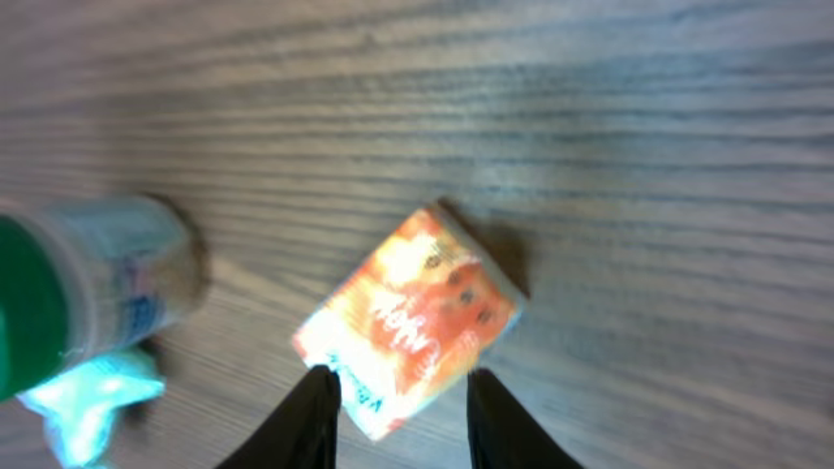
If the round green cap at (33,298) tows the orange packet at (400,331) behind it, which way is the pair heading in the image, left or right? Left
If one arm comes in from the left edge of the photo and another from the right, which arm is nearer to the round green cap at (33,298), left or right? Left
